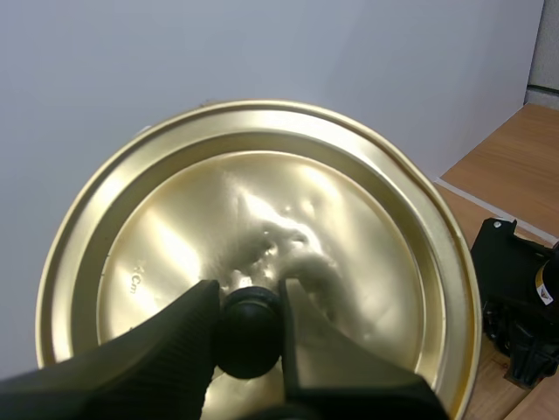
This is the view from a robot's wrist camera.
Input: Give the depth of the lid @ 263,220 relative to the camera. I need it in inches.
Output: 5.6 inches.
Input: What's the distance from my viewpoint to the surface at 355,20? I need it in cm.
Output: 36.9 centimetres.
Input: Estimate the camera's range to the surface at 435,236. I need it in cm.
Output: 13.5 centimetres.
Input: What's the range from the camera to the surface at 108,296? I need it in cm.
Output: 14.7 centimetres.
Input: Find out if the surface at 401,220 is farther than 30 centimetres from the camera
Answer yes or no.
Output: No.
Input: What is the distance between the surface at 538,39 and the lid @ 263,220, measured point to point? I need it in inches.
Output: 28.2 inches.
